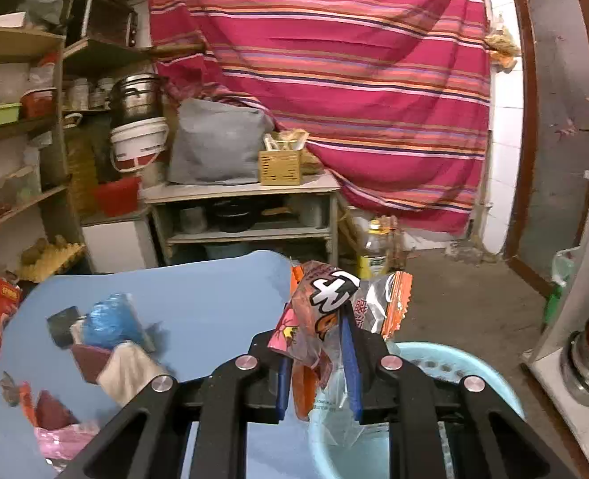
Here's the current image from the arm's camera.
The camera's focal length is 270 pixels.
**Report the depth value at the spot at x=471, y=157.**
50.9 inches

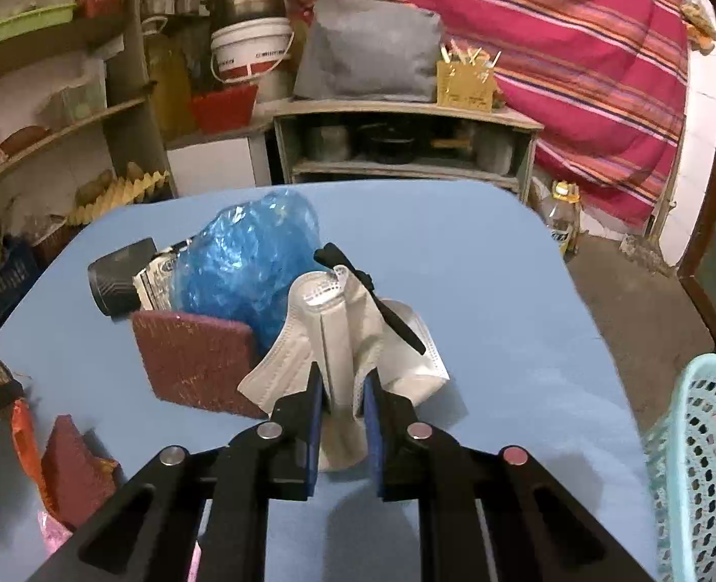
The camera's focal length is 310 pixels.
**Report the depth value at the spot at x=193, y=123.**
35.1 inches

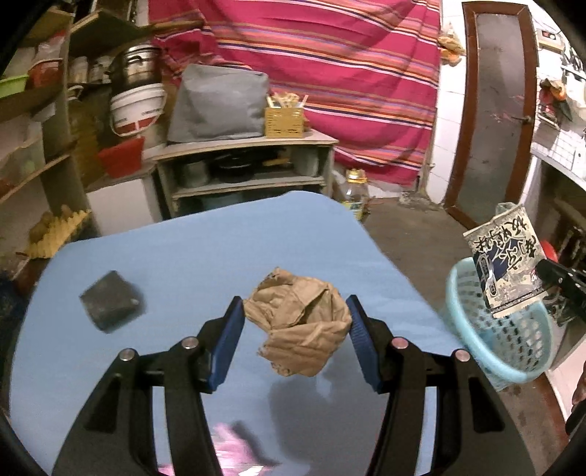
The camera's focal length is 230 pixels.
**Report the depth value at the spot at x=273, y=126.**
32.5 inches

